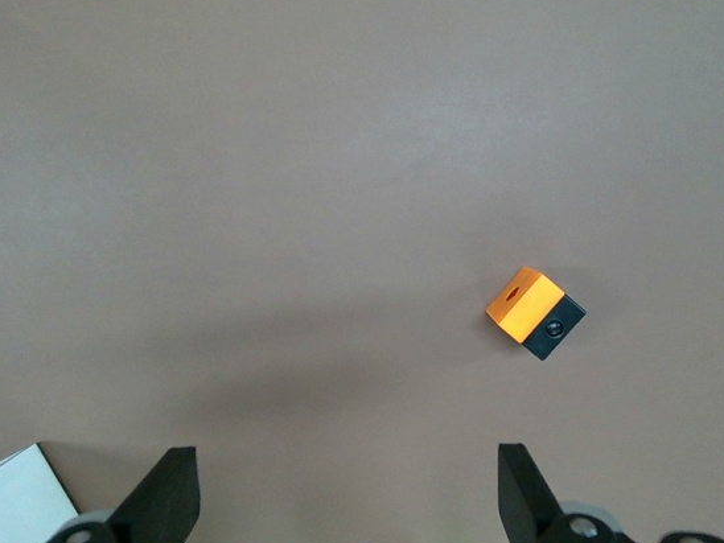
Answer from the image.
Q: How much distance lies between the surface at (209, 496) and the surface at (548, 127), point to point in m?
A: Approx. 0.619 metres.
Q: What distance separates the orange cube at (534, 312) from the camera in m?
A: Approx. 0.531 metres.
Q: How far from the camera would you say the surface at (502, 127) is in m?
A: Approx. 0.580 metres.
